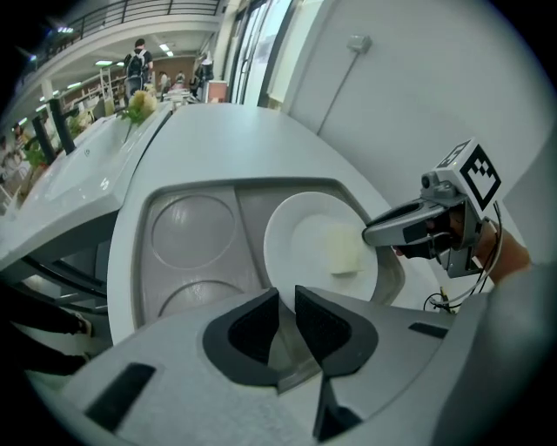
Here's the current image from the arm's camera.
What is the depth value of the food @ (345,252)?

Close to 0.148 m.

From the food @ (345,252), how far is the spot at (172,299)?

Just about 0.196 m.

Estimate the distance from the camera to the spot at (326,333).

Depth: 0.064 m.

Measure the spot at (326,333) to the spot at (231,106), straight line.

The distance is about 0.992 m.

Does the spot at (249,246) sit beyond the 0.09 m mark from the camera? Answer yes or no.

yes

